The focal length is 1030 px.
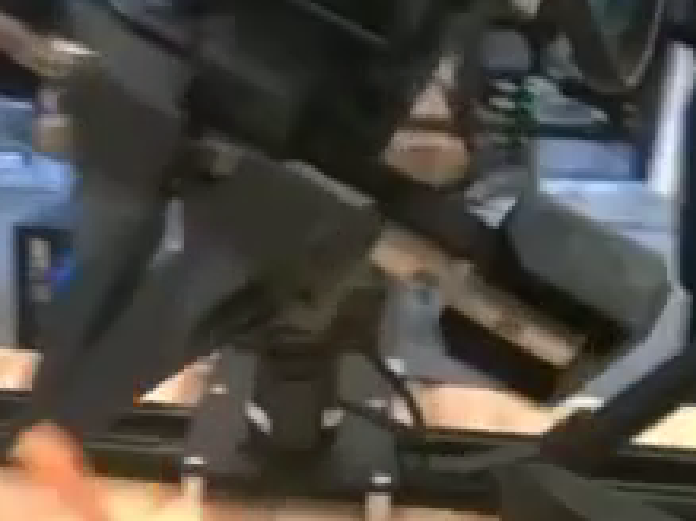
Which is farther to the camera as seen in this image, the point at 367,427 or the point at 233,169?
the point at 367,427

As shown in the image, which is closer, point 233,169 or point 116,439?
point 233,169

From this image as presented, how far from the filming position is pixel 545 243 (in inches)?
8.83

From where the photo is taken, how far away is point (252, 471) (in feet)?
1.961

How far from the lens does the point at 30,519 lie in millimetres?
554

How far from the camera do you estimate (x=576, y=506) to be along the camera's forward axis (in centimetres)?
9.8

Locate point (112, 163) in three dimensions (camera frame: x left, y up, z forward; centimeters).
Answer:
(5.0, 2.1, 21.5)

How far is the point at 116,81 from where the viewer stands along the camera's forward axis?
0.695ft

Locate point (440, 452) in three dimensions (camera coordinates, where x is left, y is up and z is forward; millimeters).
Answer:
(-53, -118, 648)

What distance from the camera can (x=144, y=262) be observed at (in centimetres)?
21.3

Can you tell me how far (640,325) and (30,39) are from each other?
148 mm

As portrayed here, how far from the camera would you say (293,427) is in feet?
1.988

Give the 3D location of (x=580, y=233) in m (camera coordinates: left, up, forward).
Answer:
(-0.046, 0.005, 0.226)

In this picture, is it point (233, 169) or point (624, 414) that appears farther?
point (624, 414)

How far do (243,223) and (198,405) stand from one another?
18.28 inches

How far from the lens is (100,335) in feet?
0.678

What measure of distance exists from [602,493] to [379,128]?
13.6 cm

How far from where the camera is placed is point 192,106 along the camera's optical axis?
0.221 m

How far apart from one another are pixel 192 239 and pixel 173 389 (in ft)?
1.763

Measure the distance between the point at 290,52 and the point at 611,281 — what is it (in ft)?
0.262

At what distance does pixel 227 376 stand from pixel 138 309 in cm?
51.3
